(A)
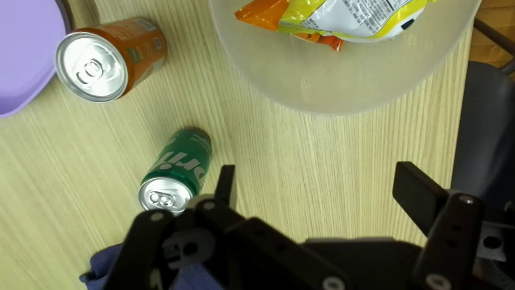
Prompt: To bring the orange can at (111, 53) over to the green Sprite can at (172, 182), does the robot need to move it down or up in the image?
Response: Down

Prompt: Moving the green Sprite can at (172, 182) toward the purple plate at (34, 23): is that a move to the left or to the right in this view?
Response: Left

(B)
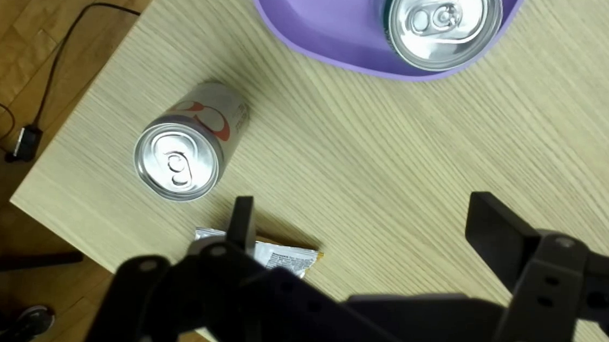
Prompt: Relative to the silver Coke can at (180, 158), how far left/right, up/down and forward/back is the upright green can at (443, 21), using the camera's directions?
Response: 5.5 inches to the right, 2.6 inches up, 2.0 inches back

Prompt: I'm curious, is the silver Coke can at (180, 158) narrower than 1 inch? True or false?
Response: False

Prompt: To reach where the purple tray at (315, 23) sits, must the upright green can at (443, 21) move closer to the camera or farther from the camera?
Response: Farther

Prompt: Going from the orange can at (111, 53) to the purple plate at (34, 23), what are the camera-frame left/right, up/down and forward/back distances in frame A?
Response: 4.8 inches to the left, 2.2 inches up, 3.3 inches forward

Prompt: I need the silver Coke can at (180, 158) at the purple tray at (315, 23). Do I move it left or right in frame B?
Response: Right

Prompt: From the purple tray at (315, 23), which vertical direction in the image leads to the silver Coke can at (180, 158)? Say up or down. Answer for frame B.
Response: Down

